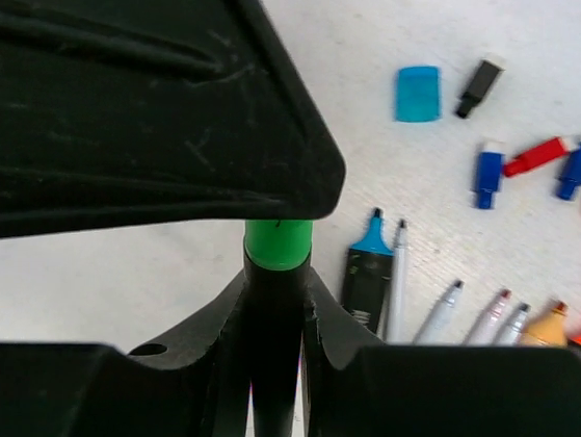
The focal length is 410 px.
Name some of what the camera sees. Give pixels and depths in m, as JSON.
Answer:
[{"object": "black marker barrel", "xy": [275, 370], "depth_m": 0.122}, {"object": "cap", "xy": [276, 242], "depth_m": 0.100}]

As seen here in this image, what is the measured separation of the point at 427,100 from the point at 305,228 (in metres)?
0.18

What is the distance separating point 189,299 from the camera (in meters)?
0.27

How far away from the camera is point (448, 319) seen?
0.24 metres

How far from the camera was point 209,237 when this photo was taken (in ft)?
0.89

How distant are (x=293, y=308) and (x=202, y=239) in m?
0.17

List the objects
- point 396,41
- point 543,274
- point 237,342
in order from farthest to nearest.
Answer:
point 396,41 > point 543,274 > point 237,342

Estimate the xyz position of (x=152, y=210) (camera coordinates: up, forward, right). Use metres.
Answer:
(0.001, 0.062, -0.021)

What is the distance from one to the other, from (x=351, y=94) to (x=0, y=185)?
23.8 centimetres

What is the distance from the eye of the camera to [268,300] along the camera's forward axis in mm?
109

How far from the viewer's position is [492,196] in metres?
0.24

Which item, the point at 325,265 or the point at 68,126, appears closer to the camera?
the point at 68,126

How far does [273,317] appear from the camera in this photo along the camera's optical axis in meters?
0.11

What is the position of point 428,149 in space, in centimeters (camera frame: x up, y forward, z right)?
(4.3, 25.4, 8.6)

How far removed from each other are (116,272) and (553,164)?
0.29m

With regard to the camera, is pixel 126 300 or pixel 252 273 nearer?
pixel 252 273

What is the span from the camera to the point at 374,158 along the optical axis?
258 millimetres

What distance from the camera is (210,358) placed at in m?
0.07
